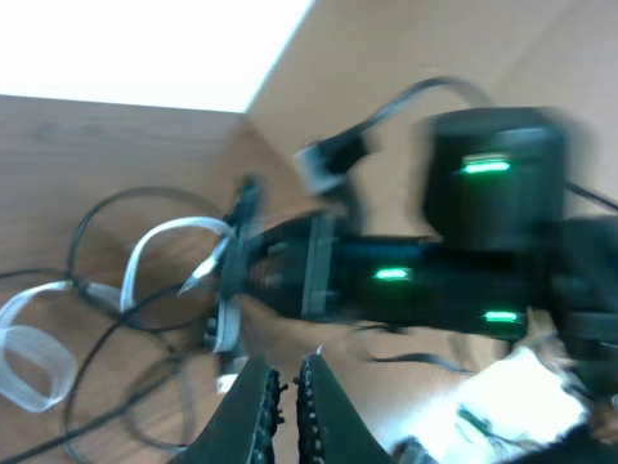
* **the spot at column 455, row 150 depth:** 19.3 cm
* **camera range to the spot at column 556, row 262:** 20.8 cm
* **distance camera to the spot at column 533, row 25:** 72.1 cm
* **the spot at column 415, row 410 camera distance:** 66.7 cm
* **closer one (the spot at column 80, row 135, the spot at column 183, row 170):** the spot at column 80, row 135
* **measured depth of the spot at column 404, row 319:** 23.5 cm
